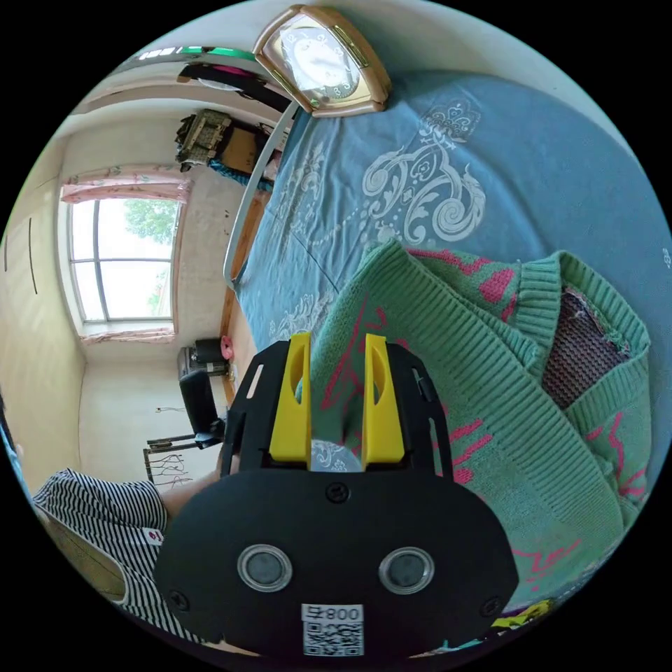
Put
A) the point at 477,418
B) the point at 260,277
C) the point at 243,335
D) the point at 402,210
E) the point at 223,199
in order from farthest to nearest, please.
the point at 243,335
the point at 223,199
the point at 260,277
the point at 402,210
the point at 477,418

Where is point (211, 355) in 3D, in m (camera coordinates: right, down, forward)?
(-3.301, 0.388, 4.461)

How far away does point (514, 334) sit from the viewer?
0.180 m

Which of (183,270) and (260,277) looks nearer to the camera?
(260,277)

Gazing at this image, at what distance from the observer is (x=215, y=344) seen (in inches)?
182.93

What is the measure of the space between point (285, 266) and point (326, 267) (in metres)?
0.251

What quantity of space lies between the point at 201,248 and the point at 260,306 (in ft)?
11.216

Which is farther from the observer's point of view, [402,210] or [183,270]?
[183,270]

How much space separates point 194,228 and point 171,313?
2161 mm

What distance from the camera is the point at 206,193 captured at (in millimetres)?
2251

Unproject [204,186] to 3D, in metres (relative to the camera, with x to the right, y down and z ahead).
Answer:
(-2.204, -2.518, 2.139)

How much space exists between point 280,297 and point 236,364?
168.14 inches

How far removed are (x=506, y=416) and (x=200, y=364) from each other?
18.977 feet

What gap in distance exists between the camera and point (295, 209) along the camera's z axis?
0.639 meters

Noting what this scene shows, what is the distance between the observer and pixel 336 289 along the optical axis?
49.5 cm

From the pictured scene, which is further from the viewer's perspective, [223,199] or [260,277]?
[223,199]

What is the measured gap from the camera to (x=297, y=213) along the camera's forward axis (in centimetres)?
62.7

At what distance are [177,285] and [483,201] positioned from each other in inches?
186.10

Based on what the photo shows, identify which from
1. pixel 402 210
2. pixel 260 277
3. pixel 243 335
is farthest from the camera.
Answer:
pixel 243 335

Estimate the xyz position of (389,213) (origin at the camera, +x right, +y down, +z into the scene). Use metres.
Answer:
(0.109, -0.272, 0.361)

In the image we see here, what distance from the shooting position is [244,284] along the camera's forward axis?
1.039 metres

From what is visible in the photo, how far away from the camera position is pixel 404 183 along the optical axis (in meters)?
0.322

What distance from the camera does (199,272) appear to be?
3269 millimetres
